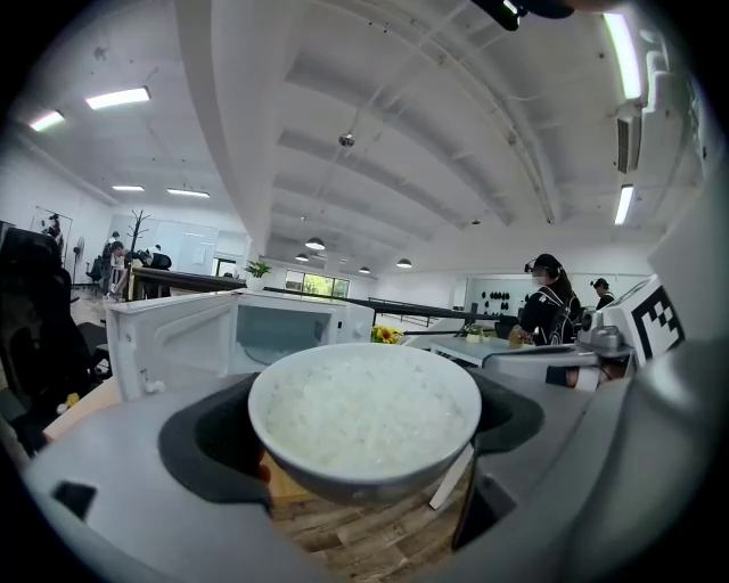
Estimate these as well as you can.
* **closest between pixel (368, 169) and the white microwave at (267, 331):** The white microwave at (267, 331)
* **z offset pixel (460, 269) from pixel (379, 150):** 8.3 ft
* **direct distance the white microwave at (267, 331)–pixel (436, 297):** 20.5 ft
